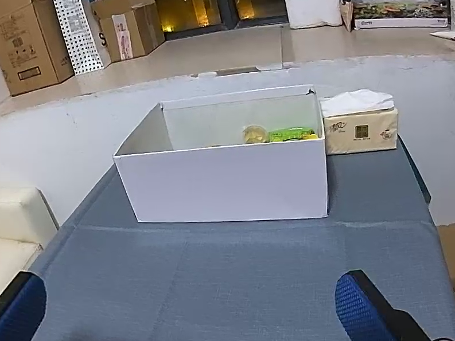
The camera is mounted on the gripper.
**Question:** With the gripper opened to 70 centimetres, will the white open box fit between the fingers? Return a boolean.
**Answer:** True

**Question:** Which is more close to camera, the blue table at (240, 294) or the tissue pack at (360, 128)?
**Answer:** The blue table

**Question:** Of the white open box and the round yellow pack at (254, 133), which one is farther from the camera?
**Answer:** The round yellow pack

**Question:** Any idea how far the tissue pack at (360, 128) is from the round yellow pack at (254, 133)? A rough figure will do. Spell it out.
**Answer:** Nineteen centimetres

